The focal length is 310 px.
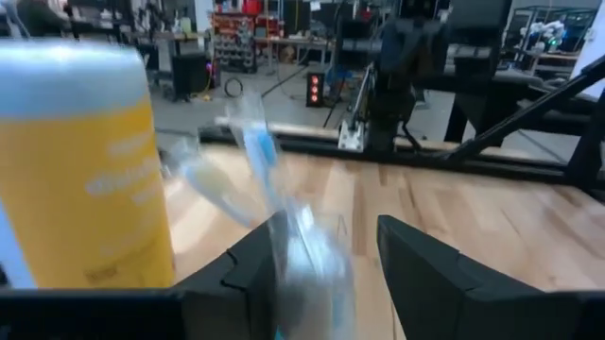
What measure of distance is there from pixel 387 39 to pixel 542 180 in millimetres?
428

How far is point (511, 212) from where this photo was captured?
0.471m

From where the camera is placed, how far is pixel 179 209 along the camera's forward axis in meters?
0.425

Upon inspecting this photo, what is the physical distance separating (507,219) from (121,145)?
502mm

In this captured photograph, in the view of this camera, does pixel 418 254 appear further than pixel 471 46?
No

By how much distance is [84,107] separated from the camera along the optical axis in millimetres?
147

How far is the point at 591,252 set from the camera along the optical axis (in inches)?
15.51

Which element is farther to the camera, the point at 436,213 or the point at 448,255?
the point at 436,213

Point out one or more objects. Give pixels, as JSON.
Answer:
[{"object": "wrapped brush", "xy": [274, 189]}]

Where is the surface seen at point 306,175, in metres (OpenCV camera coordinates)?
(0.003, 0.004, 0.554)

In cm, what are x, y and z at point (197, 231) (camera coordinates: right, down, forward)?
(-13.5, 7.3, 38.2)

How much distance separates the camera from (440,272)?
0.065m

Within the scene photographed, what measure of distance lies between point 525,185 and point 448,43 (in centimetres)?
35.1

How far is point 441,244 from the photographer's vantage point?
0.081 m

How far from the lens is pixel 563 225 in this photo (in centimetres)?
44.8

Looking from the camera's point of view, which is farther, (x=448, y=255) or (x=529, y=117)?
(x=529, y=117)

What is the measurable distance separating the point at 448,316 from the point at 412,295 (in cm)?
1.6

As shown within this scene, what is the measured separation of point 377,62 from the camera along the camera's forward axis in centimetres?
37.7
